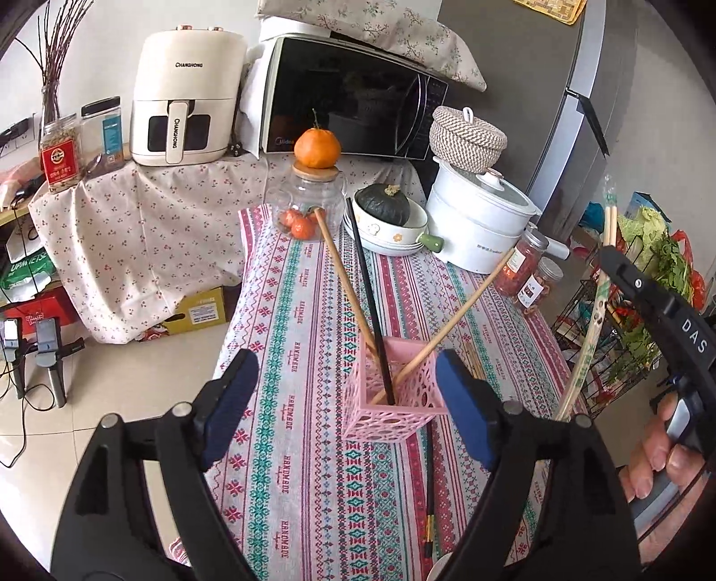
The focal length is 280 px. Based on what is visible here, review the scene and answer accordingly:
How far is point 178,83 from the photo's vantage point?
325 mm

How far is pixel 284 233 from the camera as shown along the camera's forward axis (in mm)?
487

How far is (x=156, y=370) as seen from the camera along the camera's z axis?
521mm

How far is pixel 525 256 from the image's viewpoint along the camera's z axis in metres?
0.445

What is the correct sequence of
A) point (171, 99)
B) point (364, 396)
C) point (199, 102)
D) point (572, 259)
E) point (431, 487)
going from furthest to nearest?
point (572, 259)
point (199, 102)
point (171, 99)
point (431, 487)
point (364, 396)

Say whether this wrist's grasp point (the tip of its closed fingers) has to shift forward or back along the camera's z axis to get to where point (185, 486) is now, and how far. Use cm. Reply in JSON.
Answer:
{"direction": "back", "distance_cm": 8.7}

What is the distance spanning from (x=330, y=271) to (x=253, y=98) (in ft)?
1.232

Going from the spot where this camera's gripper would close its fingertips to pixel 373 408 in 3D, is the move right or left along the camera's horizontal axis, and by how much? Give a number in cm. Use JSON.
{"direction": "right", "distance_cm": 2.1}

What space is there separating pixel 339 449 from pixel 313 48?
602mm

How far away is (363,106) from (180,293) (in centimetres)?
55.9

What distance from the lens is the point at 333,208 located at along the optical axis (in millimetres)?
520

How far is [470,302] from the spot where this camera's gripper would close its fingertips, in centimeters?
15.0

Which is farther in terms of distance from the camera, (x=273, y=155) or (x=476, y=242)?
(x=273, y=155)

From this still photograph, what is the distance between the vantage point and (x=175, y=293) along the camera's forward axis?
50.3 centimetres

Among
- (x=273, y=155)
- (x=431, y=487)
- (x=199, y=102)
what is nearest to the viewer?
(x=431, y=487)

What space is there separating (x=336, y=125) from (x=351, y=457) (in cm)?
57.5

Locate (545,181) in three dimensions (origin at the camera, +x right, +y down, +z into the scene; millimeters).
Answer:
(523, -262, 547)

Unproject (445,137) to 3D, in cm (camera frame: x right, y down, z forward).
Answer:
(19.4, -28.2, 46.1)

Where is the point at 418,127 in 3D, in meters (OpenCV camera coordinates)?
(0.181, -0.386, 0.595)

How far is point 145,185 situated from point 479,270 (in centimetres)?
69.4

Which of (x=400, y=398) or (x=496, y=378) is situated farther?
(x=496, y=378)

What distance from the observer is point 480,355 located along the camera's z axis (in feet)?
1.237

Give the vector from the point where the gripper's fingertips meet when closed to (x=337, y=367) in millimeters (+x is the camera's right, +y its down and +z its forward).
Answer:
(-10, 68, 188)

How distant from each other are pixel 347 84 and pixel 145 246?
21.22 inches

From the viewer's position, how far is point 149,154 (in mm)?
391

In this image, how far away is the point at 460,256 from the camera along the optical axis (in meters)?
0.504

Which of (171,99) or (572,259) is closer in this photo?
(171,99)
